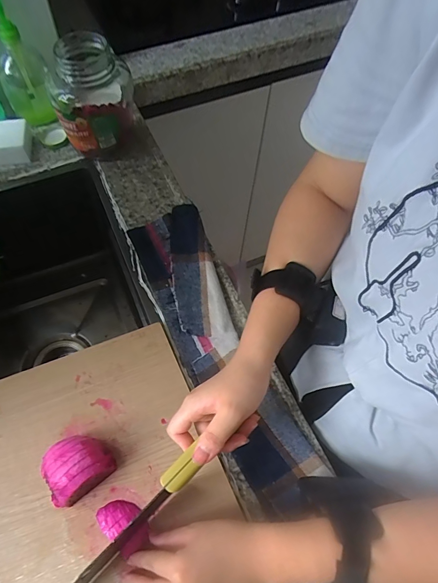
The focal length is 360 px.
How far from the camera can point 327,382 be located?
38.2cm

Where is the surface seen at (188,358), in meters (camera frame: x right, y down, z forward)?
(-0.040, 0.089, 0.451)

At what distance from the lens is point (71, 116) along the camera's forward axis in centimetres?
59.0

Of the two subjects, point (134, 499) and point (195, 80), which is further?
point (195, 80)

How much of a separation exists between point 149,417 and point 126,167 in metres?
0.444

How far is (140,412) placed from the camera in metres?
0.403

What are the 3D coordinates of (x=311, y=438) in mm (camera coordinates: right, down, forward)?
(105, 173, 403)

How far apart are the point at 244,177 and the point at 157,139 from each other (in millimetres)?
345

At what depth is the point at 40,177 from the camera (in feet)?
2.065

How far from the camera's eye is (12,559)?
30.8cm

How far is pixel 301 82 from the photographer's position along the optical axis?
1051mm

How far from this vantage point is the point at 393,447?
350 millimetres

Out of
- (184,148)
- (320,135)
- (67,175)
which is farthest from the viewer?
(184,148)

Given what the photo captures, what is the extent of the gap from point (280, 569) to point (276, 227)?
32.2cm

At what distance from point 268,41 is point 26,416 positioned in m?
0.900

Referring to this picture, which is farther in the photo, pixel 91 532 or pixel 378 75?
pixel 91 532

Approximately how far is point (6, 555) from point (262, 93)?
1.056m

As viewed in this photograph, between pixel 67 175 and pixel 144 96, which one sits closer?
pixel 67 175

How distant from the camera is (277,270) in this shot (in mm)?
370

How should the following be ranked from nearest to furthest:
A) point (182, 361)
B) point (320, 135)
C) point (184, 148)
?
point (320, 135) < point (182, 361) < point (184, 148)

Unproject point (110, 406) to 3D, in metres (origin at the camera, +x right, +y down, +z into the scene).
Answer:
(-0.132, 0.139, 0.405)

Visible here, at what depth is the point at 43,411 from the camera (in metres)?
0.397

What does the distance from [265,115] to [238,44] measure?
0.650 ft
